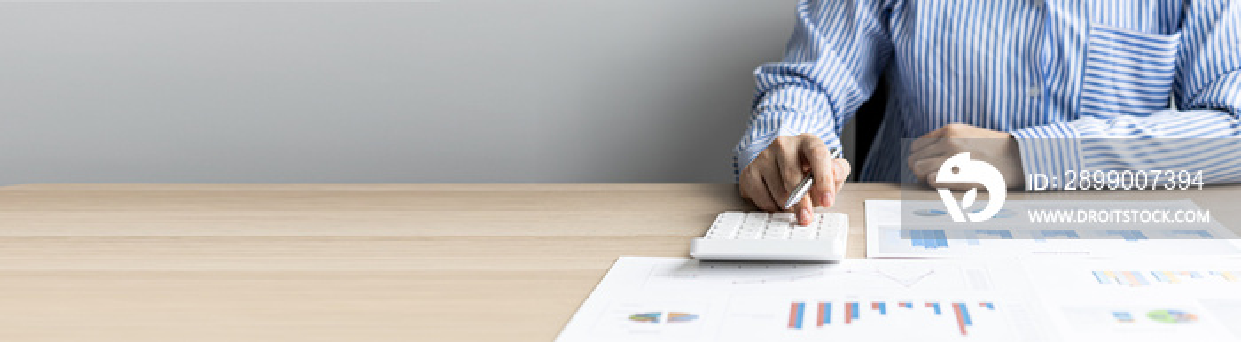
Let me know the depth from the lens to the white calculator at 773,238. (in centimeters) About 110.4cm.
